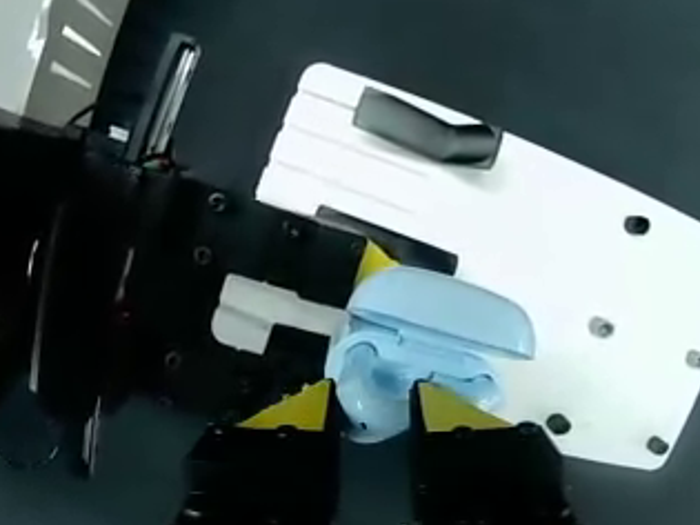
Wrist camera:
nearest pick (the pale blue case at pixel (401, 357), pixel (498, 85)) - the pale blue case at pixel (401, 357)
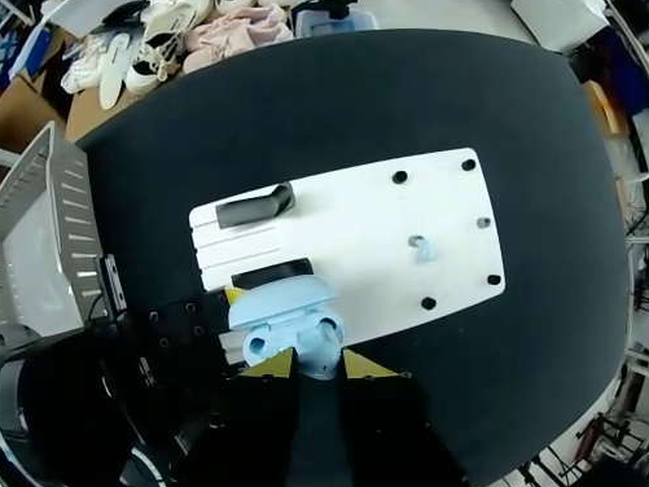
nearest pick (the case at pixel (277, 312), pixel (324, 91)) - the case at pixel (277, 312)
